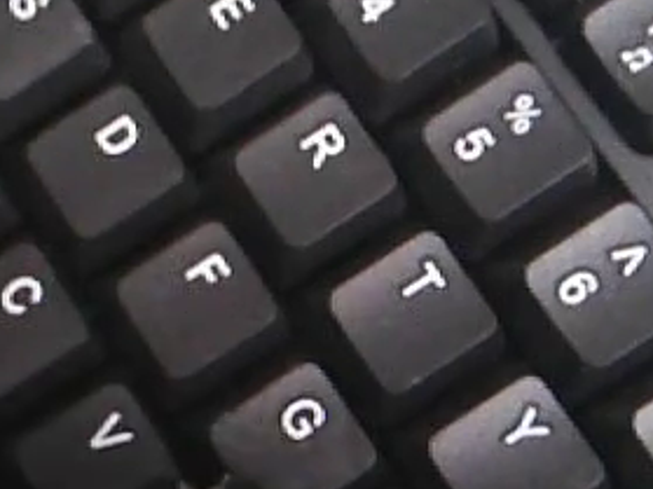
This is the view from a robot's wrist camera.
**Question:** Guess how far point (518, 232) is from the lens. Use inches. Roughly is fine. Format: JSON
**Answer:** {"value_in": 5}

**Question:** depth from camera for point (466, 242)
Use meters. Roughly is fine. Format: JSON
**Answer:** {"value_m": 0.13}

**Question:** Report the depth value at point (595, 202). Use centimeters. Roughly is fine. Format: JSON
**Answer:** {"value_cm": 13}

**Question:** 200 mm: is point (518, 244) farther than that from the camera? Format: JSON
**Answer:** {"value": false}

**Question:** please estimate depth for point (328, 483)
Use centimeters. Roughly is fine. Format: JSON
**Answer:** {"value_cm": 12}

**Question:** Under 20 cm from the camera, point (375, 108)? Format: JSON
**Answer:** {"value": true}

